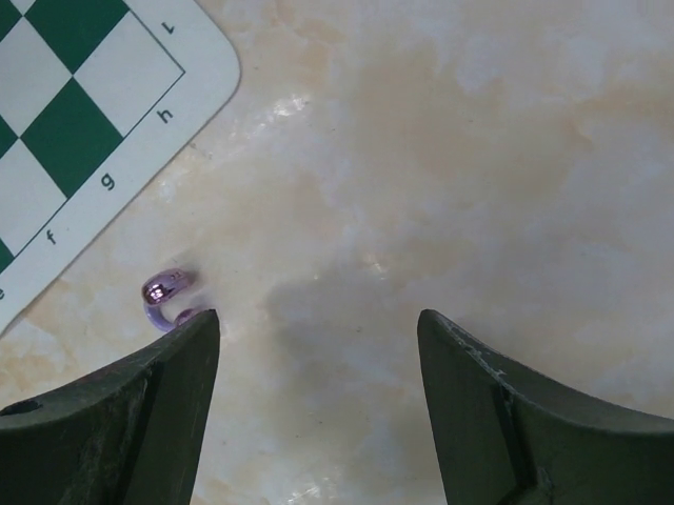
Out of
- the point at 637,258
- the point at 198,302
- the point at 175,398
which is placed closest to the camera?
the point at 175,398

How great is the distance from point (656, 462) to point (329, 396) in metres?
0.136

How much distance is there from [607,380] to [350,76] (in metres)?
0.141

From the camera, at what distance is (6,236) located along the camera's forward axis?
198mm

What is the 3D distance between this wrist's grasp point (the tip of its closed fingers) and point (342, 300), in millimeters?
25

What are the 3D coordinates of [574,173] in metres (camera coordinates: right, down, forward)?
(0.081, -0.027, 0.156)

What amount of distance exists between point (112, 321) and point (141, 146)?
74mm

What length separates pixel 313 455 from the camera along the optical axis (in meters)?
0.175

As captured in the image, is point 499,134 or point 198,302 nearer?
point 499,134

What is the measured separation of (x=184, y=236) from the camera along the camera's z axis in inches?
7.22

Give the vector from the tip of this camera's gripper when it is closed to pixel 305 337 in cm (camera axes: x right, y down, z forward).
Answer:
(-0.6, 1.1, 2.6)

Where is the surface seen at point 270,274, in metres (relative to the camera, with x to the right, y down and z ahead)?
(-0.026, 0.008, 0.177)

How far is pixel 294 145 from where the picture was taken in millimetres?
174

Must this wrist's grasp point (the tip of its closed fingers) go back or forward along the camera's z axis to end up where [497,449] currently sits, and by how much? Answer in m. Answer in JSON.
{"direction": "back", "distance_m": 0.066}

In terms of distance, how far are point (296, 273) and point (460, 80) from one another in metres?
0.092

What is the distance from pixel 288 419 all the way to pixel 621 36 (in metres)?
0.180

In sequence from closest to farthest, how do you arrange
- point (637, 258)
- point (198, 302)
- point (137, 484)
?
point (137, 484) < point (637, 258) < point (198, 302)

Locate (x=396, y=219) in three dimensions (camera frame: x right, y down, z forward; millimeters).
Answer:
(22, -12, 167)

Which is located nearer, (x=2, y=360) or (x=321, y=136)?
(x=321, y=136)

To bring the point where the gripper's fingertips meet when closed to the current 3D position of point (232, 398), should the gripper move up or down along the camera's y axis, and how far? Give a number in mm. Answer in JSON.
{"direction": "down", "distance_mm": 37}

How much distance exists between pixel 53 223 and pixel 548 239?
19.9cm

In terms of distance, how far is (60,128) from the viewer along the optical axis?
192 millimetres

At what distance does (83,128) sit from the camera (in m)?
0.190

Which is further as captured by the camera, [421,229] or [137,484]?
[421,229]

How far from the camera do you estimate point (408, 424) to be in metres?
0.168

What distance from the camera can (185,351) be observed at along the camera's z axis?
0.109 meters

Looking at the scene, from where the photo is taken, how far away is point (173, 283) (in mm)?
172
